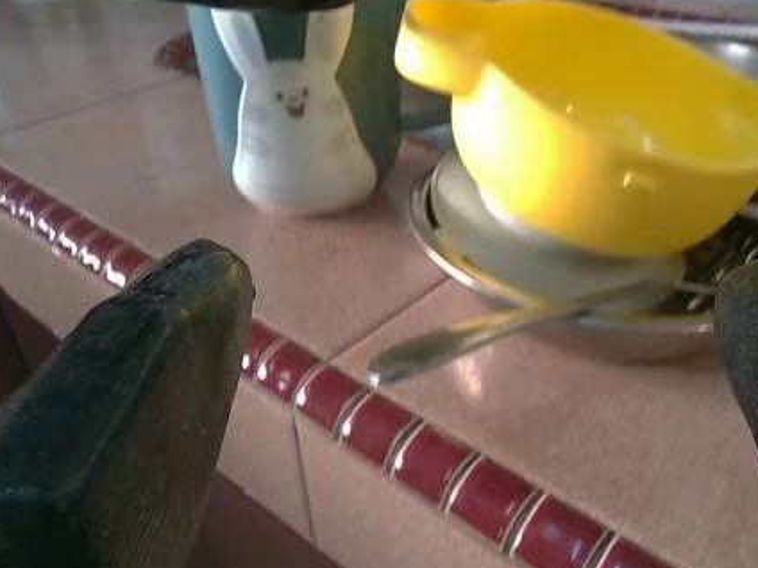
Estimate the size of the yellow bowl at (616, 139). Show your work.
Real span ≈ 11.3 cm
Edge pixels: (399, 39), (746, 200)
Apparent span = √((746 − 399)² + (200 − 39)²) = 383 px
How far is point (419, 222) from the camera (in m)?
0.244
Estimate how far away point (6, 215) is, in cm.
32.7
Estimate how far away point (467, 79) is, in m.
0.210
